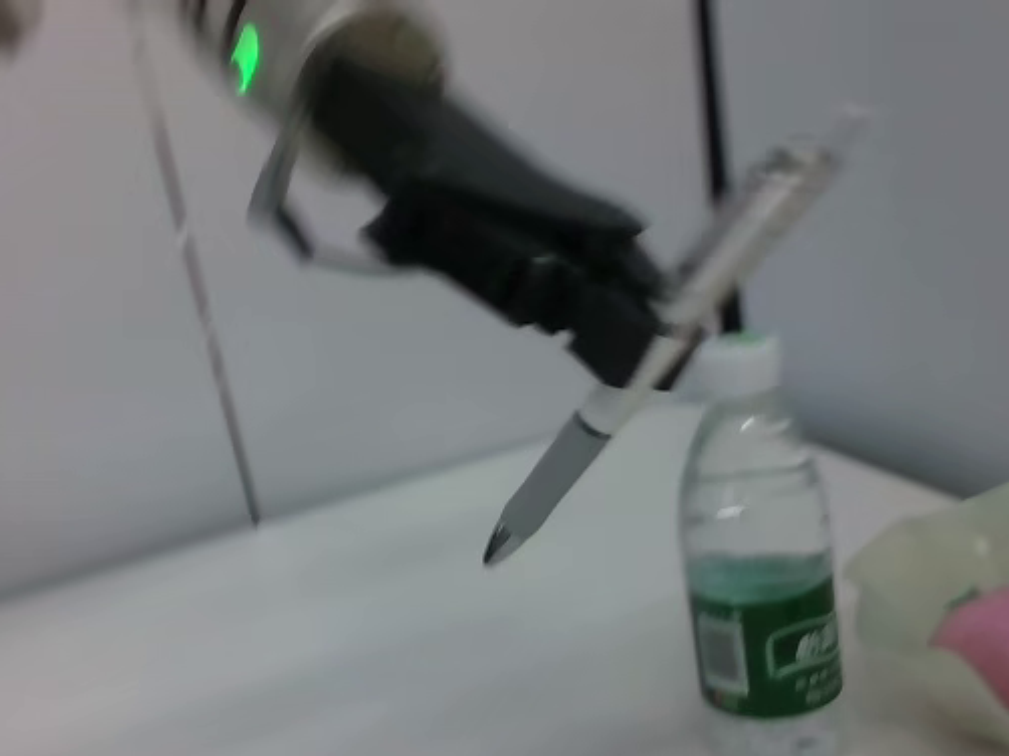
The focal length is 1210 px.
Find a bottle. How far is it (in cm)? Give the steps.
Position in the image: (754, 507)
Edge pixels: (686, 563), (830, 547)
Apparent span = √((830 − 686)² + (563 − 547)²) = 145 px
True span ≈ 5.5 cm
Depth = focal length × true span ÷ apparent span = 1210 × 5.5 ÷ 145 = 45.9 cm
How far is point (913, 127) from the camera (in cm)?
71.4
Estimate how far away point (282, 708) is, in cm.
63.5
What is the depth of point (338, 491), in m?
0.918
